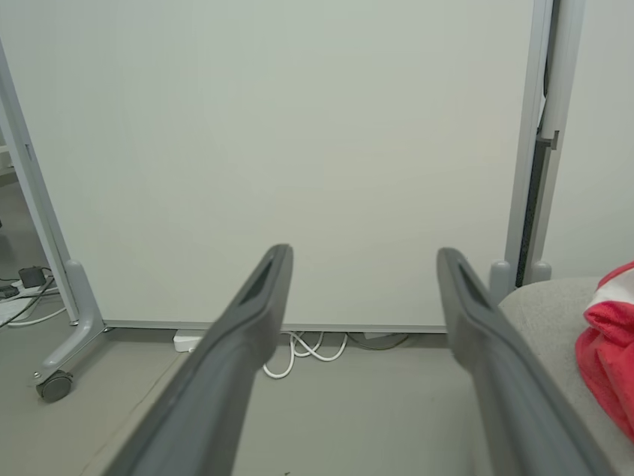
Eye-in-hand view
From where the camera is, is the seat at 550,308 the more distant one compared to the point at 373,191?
No

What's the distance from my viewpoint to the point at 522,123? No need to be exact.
It's 60 cm away.

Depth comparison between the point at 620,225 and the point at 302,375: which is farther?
The more distant is the point at 302,375.

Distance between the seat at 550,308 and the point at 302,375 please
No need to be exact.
Straight line: 57 cm.

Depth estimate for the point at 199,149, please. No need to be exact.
The depth is 74 cm.

